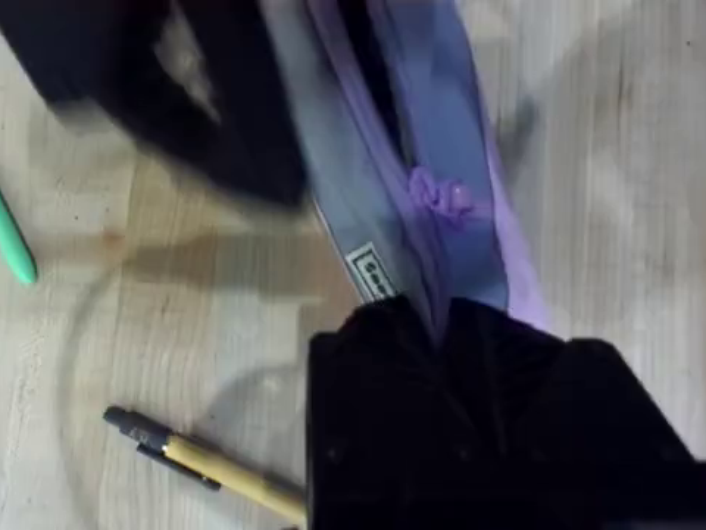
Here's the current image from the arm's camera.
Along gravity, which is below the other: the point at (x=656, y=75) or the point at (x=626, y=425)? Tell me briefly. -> It's the point at (x=656, y=75).
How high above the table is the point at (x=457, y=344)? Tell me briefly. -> Its height is 12.2 cm.
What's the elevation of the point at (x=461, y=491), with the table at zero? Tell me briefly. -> It's 17.3 cm up.
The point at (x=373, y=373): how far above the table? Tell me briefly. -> Its height is 14.5 cm.
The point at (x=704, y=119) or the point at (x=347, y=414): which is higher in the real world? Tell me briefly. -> It's the point at (x=347, y=414).
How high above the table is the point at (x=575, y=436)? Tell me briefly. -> Its height is 16.1 cm.
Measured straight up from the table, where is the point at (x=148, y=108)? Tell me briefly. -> It's 14.4 cm up.
